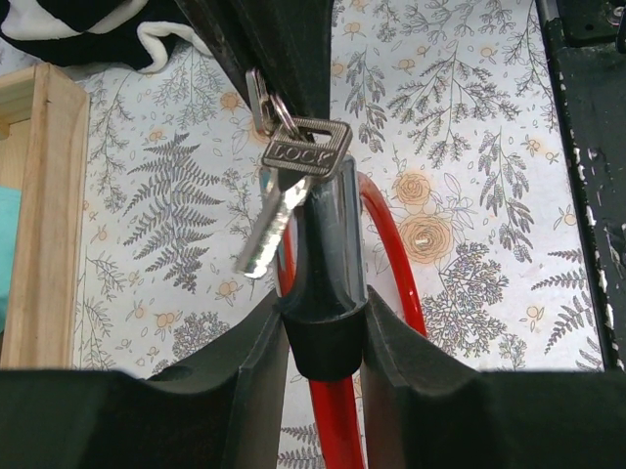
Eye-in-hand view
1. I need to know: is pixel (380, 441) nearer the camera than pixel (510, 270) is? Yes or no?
Yes.
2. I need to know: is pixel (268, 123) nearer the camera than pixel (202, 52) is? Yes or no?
Yes.
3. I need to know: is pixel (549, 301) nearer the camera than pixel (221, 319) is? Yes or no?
Yes.
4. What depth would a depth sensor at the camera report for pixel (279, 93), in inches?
3.9 inches.
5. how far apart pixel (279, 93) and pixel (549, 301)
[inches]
10.2 inches.
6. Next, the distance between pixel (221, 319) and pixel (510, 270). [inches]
8.8 inches.
